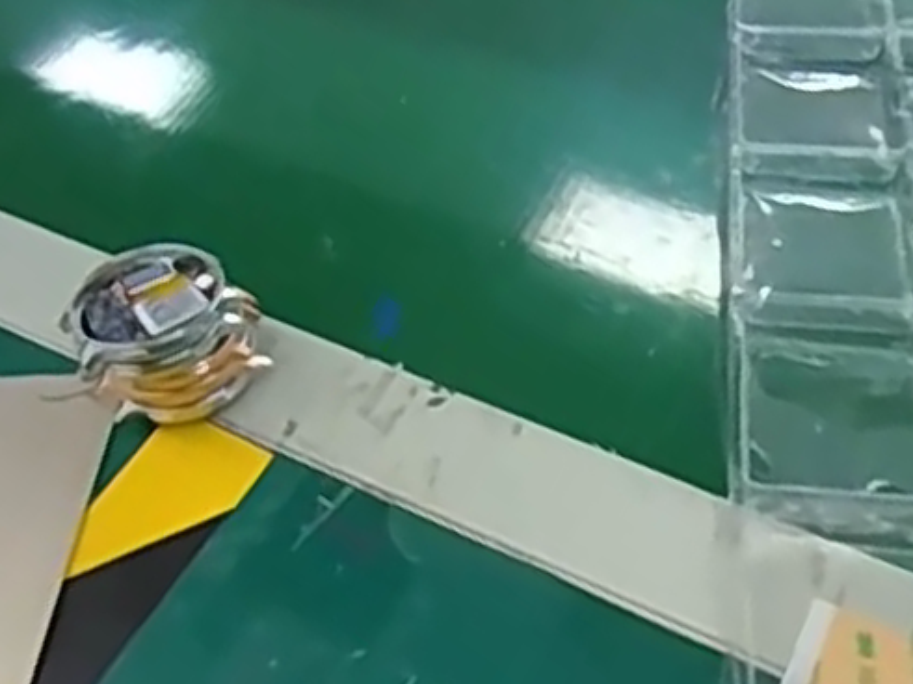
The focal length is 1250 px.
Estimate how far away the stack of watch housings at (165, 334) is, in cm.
38.0
